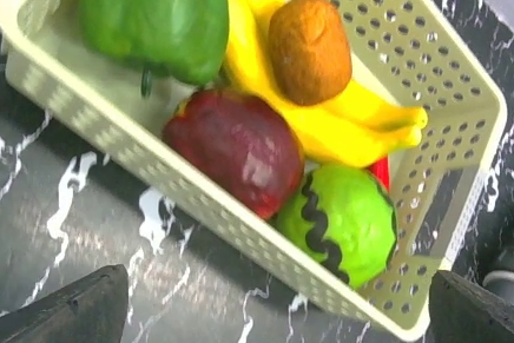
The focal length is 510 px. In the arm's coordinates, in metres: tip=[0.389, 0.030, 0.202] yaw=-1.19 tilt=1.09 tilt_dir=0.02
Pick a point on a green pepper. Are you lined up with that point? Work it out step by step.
Green pepper: pixel (152, 2)
Where the gripper would land, going straight down: (104, 273)
Gap right in the picture: about -0.004 m
Gap up in the picture: about 0.130 m
Picture right, in the arm's axes = (cos(yaw), sin(yaw)) = (cos(-1.19), sin(-1.19)) = (0.372, -0.928)
Picture up, in the arm's axes = (-sin(yaw), cos(yaw)) = (0.928, 0.372)
Move = gap right * picture right + gap up * picture up = -0.004 * (0.372, -0.928) + 0.130 * (0.928, 0.372) = (0.119, 0.052) m
Goal = tip + move = (0.389, 0.030) + (0.119, 0.052) = (0.508, 0.082) m
Length of the move = sqrt(0.119^2 + 0.052^2) = 0.130 m
Lined up (within 0.02 m)? 0.130 >= 0.02, so no
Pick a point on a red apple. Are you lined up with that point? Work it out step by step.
Red apple: pixel (225, 131)
Where the gripper would land, going straight down: (104, 273)
Gap right in the picture: about 0.044 m
Gap up in the picture: about 0.077 m
Picture right, in the arm's axes = (cos(yaw), sin(yaw)) = (cos(-1.19), sin(-1.19)) = (0.372, -0.928)
Picture up, in the arm's axes = (-sin(yaw), cos(yaw)) = (0.928, 0.372)
Move = gap right * picture right + gap up * picture up = 0.044 * (0.372, -0.928) + 0.077 * (0.928, 0.372) = (0.088, -0.012) m
Goal = tip + move = (0.389, 0.030) + (0.088, -0.012) = (0.477, 0.018) m
Length of the move = sqrt(0.088^2 + (-0.012)^2) = 0.089 m
Lined up (within 0.02 m)? 0.089 >= 0.02, so no
